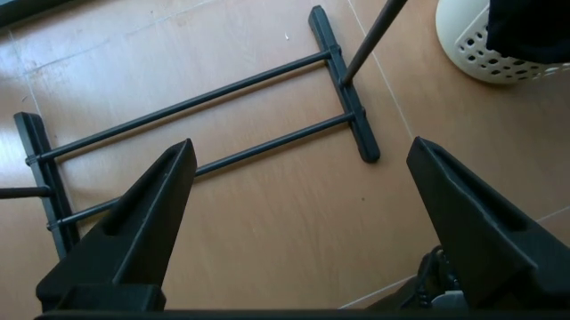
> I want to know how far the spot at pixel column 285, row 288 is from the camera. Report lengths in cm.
67.7 cm
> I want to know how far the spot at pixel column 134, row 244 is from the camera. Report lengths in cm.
12.9 cm
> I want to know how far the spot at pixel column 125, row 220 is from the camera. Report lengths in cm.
14.6 cm
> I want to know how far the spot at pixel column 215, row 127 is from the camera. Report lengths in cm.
70.3 cm
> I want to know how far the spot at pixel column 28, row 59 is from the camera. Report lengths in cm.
71.3 cm
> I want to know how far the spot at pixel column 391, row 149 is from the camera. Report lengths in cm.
70.6 cm
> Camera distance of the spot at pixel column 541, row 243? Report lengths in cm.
12.6 cm
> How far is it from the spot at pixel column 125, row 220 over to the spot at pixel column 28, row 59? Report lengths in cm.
84.2 cm
